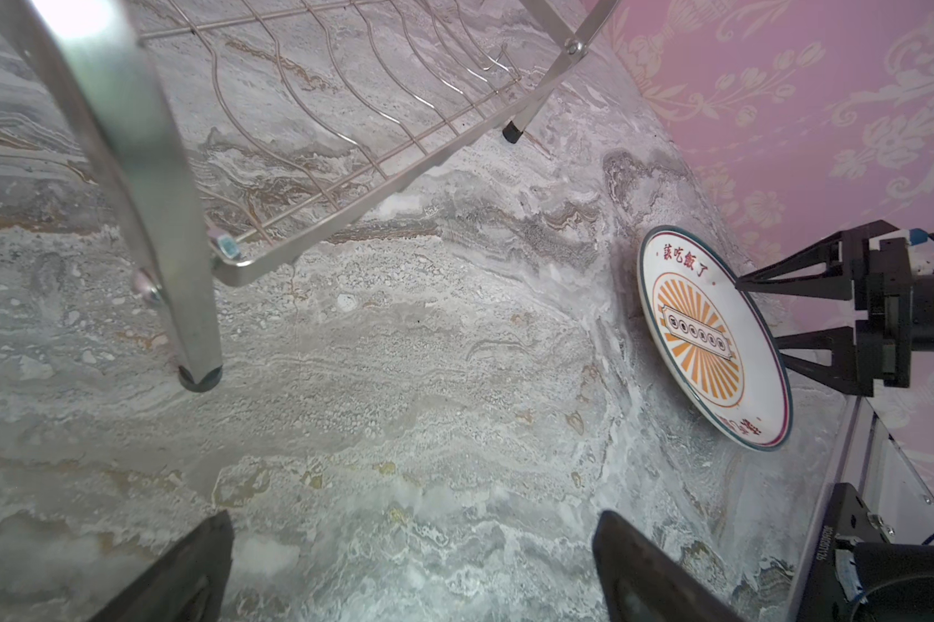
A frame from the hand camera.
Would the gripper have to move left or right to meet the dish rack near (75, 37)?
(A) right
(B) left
B
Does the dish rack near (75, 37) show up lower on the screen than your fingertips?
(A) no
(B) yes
A
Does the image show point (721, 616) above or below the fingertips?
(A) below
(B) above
A
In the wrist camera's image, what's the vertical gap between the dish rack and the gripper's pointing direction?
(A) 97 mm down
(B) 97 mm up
B
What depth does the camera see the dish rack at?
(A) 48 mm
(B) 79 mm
A
